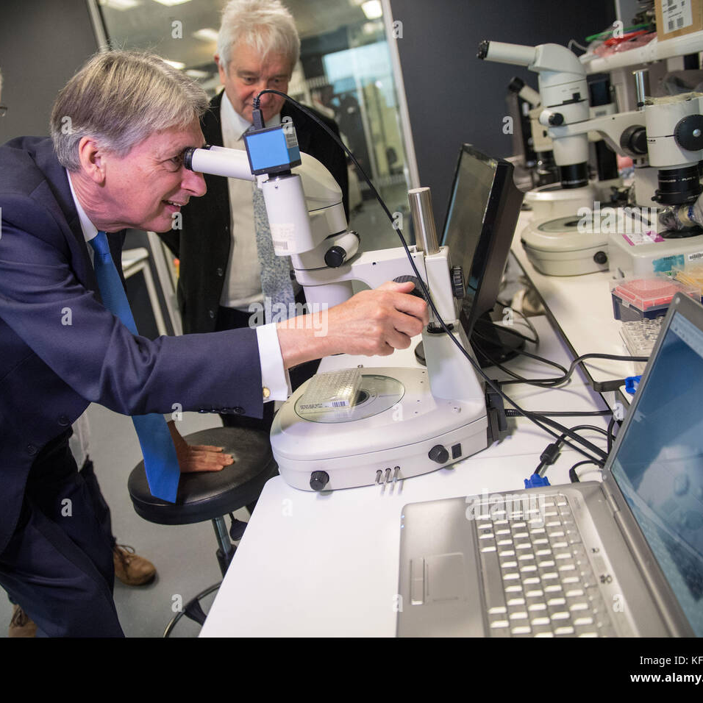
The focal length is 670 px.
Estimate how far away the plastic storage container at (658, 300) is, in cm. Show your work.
Edge pixels: (611, 303), (699, 293)
Real size ≈ 16.6 cm
Size in pixels = √((699 − 611)² + (303 − 293)²) = 89 px
Depth = focal length × real size / size in pixels = 670 × 16.6 / 89 = 125.0 cm
